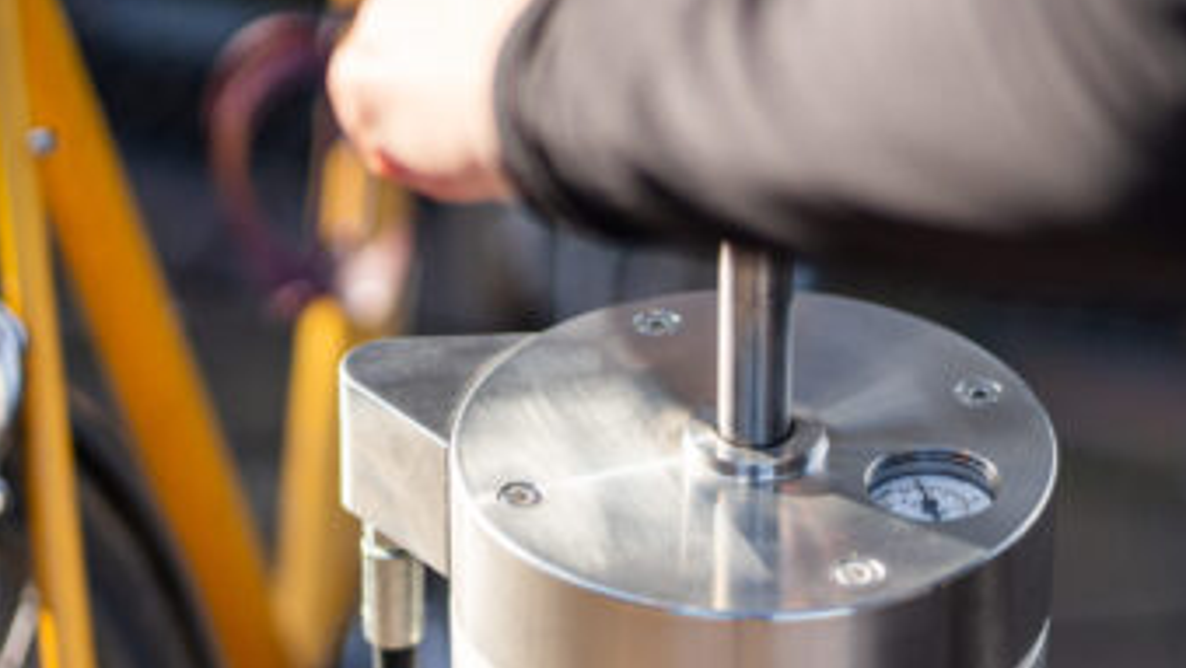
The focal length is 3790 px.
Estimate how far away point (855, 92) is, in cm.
91.4
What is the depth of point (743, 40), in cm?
93.2
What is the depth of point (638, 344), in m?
1.14
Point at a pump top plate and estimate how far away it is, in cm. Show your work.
Location: (753, 547)
Edge pixels: (453, 526), (1047, 533)
Size in the image = √((1047 - 453)² + (533 - 526)²) = 594 px
Actual size ≈ 16.5 cm
Distance from the camera = focal length × actual size / size in the image = 3790 × 16.5 / 594 = 105.3 cm
